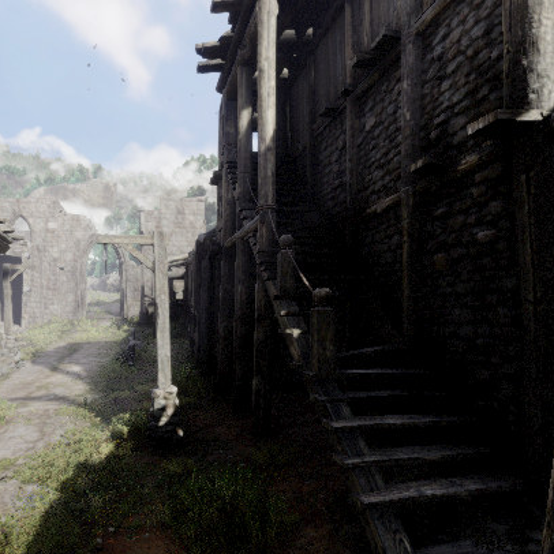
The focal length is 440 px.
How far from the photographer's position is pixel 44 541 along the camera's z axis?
5.19m

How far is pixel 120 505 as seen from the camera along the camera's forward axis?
20.7 feet

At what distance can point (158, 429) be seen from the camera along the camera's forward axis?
9190mm

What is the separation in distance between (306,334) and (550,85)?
4705 millimetres

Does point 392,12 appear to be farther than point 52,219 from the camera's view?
No

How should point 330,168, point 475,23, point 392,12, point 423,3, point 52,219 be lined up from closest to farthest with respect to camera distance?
point 475,23
point 423,3
point 392,12
point 330,168
point 52,219

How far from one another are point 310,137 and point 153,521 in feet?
35.9

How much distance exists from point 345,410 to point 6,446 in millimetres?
7419

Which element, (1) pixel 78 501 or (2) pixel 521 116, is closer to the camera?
(2) pixel 521 116

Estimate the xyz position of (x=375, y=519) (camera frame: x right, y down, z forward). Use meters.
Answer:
(1.13, 2.81, 4.97)

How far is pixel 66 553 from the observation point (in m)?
5.08

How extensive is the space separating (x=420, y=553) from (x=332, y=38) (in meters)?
11.9

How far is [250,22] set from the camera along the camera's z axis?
11.4 meters

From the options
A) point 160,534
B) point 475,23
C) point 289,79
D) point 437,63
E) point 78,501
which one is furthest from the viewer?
point 289,79

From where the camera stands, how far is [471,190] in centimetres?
698

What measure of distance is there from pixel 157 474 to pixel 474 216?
6.82m

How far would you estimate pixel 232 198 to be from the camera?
14.7 metres

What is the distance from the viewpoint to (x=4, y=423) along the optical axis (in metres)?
10.3

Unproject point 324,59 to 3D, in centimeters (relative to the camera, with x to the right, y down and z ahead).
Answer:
(119, -587, 1278)

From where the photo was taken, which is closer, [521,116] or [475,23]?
[521,116]

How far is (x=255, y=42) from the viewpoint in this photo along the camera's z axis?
11.8 meters

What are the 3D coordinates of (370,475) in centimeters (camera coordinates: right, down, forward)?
(116, 253, 548)

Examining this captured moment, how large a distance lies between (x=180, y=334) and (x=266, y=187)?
788 inches
